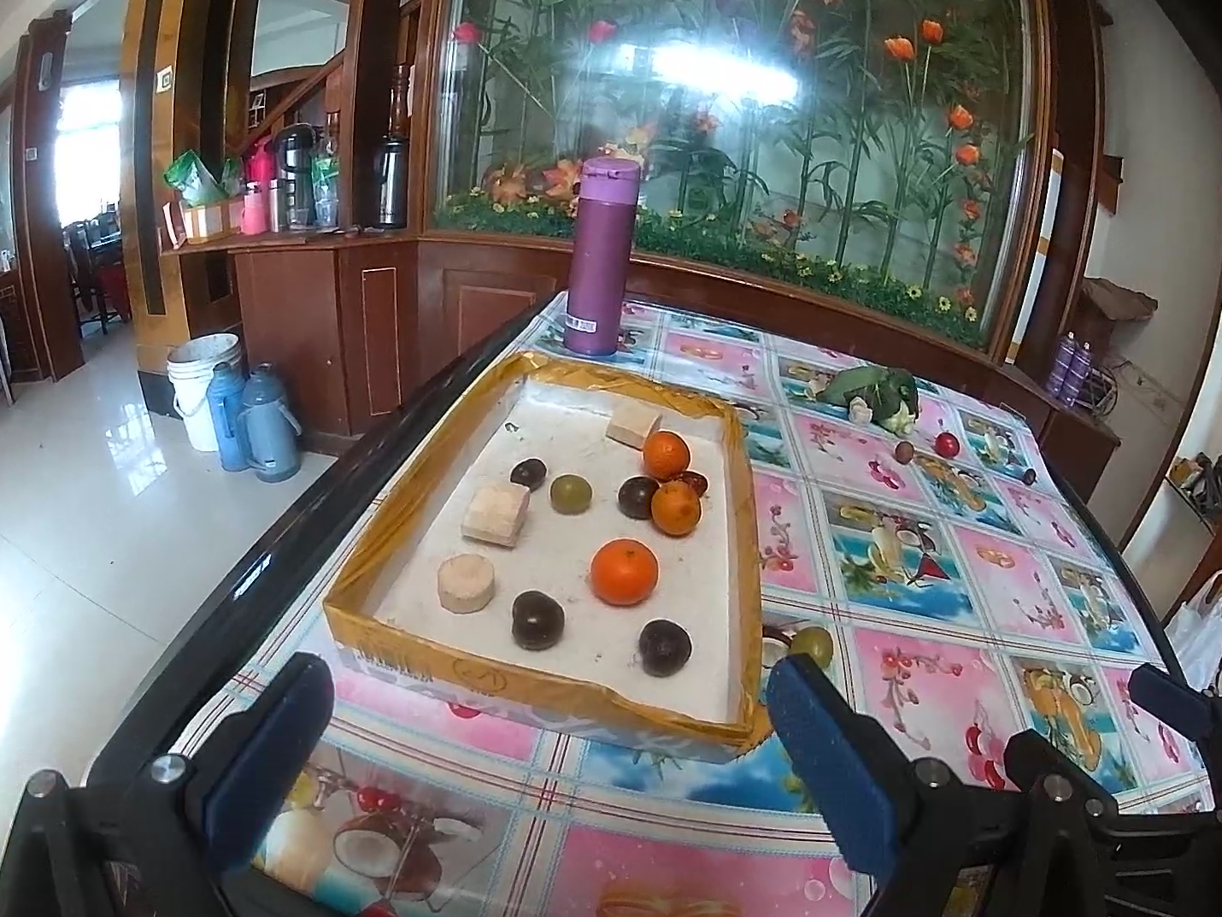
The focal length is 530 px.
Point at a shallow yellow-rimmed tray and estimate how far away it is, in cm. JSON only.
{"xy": [544, 408], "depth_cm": 43.4}
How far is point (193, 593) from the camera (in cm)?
115.7
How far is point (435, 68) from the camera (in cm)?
106.8
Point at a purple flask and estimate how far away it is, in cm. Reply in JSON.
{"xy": [606, 214], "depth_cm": 47.9}
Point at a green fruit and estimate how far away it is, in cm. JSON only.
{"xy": [810, 639], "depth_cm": 23.9}
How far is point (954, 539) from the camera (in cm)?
35.2
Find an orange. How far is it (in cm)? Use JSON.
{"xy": [625, 570], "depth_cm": 26.2}
